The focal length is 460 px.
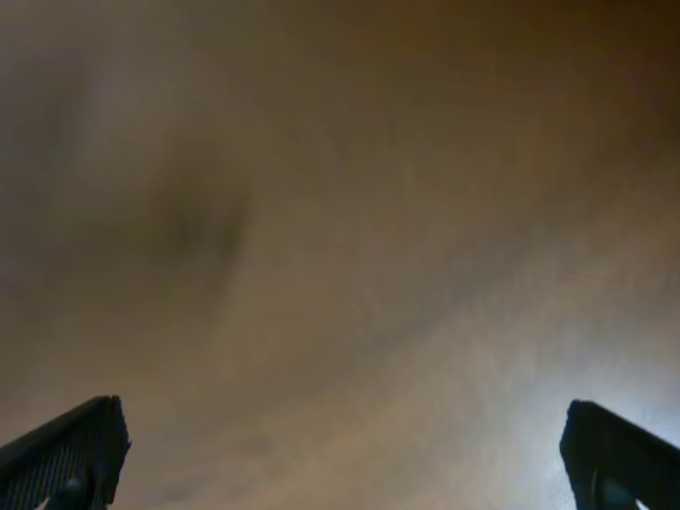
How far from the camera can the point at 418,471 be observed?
238 mm

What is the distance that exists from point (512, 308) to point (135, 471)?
0.220 m

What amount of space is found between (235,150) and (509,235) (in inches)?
6.26

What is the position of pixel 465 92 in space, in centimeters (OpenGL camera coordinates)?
(7.0, 9.1, -25.7)

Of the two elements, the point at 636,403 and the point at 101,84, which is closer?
the point at 636,403

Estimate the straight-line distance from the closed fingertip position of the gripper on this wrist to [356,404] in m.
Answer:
0.155

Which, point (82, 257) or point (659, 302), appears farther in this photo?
point (82, 257)

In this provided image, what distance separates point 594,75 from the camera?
0.253m

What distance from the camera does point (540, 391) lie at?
23.8 cm

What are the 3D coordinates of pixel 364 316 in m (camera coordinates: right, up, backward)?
(0.013, -0.033, -0.248)

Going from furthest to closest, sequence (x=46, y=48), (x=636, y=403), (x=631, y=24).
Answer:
1. (x=46, y=48)
2. (x=631, y=24)
3. (x=636, y=403)

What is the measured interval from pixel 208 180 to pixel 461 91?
151 mm

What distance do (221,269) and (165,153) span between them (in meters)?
0.076

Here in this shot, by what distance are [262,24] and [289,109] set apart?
0.055 metres

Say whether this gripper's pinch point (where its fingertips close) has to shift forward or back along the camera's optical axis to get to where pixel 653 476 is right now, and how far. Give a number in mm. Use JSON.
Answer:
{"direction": "back", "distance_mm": 27}

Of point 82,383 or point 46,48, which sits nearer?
point 82,383

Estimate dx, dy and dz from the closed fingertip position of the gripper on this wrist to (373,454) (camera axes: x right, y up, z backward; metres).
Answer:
(0.018, -0.070, -0.145)

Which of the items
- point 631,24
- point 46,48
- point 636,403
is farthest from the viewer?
point 46,48

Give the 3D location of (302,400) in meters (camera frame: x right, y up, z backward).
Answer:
(-0.020, -0.077, -0.245)

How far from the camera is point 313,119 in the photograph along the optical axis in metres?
0.261

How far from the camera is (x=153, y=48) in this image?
271 millimetres

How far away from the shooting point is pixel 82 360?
255mm

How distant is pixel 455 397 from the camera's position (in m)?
0.241

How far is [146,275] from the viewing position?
25.7 cm

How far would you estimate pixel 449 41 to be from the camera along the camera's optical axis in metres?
0.261

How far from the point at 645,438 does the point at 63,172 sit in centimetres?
29.7

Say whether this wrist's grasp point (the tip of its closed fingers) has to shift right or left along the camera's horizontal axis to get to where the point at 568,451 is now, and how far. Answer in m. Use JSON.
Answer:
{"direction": "right", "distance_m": 0.047}
